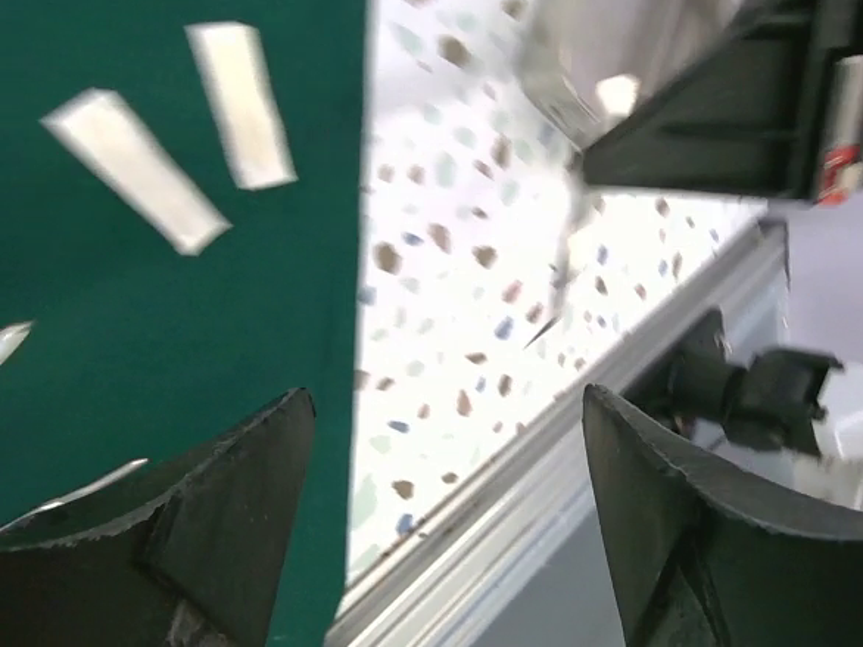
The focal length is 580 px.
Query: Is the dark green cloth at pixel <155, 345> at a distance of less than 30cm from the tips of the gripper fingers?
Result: Yes
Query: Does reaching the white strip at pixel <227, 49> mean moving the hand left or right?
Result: Left
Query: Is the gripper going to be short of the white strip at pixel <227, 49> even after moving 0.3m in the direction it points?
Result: No
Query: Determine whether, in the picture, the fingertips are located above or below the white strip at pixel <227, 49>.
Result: Below
